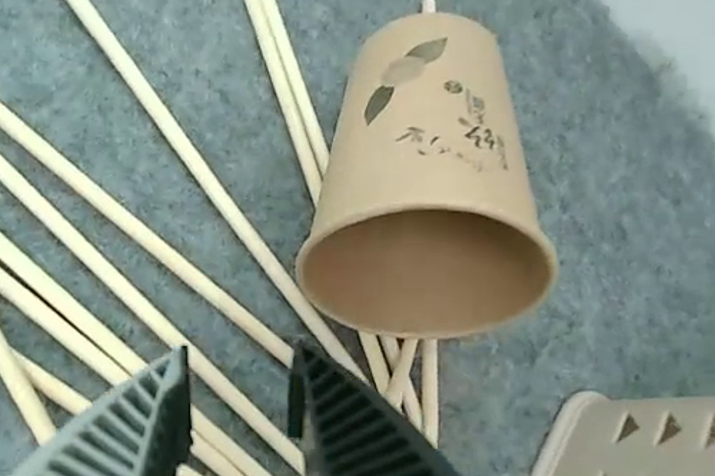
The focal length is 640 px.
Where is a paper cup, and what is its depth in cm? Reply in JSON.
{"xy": [422, 183], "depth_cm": 16.3}
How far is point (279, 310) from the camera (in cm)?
21.9
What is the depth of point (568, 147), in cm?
29.0
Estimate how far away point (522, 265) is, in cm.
19.3
